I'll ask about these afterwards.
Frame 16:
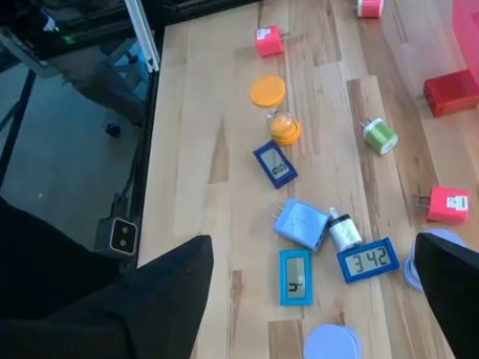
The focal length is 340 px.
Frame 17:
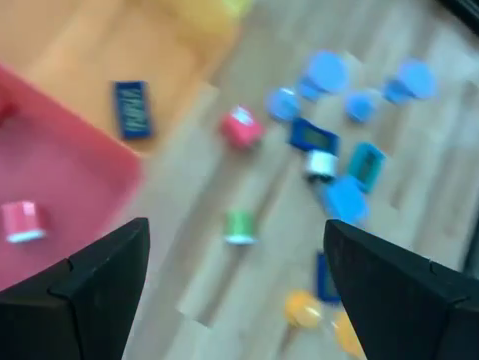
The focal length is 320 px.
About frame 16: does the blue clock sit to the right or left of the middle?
right
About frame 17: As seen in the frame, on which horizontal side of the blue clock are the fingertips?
left
